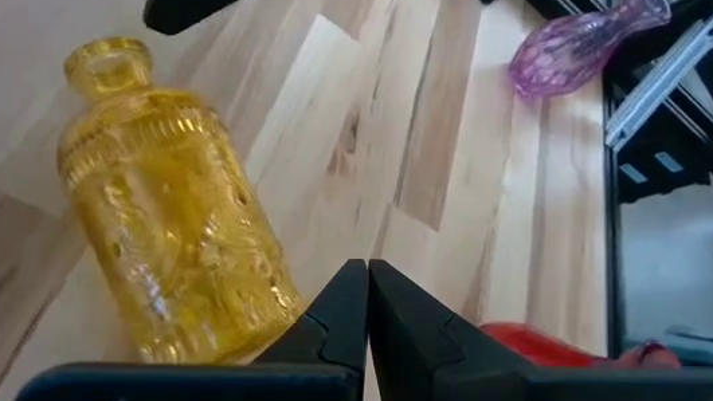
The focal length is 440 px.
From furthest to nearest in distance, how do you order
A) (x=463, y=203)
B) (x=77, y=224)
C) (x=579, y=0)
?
(x=579, y=0), (x=463, y=203), (x=77, y=224)

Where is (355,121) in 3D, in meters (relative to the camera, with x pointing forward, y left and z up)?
(0.279, 0.001, 0.051)

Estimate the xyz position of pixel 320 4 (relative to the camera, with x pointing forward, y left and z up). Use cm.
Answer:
(29.5, 2.5, 13.3)

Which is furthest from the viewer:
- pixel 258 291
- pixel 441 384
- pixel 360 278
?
pixel 258 291

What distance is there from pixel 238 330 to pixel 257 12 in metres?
0.20

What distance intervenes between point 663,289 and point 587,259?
2.44 metres

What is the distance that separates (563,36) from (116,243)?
361 mm

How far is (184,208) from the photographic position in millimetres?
144

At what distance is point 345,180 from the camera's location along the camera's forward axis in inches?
10.26

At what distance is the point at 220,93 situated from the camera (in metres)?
0.23

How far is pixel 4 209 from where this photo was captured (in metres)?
0.16

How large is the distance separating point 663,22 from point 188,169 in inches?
13.57

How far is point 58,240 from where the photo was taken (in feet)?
0.56

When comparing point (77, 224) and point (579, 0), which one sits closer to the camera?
point (77, 224)

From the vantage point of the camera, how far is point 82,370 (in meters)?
0.03

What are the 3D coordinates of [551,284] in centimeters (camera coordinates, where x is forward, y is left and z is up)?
(33.9, -14.8, -6.5)

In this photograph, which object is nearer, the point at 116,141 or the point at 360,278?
the point at 360,278

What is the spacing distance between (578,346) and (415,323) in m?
0.32

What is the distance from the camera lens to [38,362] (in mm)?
154

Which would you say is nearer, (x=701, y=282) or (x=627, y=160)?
(x=627, y=160)

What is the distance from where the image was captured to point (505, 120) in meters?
0.37

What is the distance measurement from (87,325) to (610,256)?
15.93 inches

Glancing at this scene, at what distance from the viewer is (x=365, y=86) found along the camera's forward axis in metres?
0.29
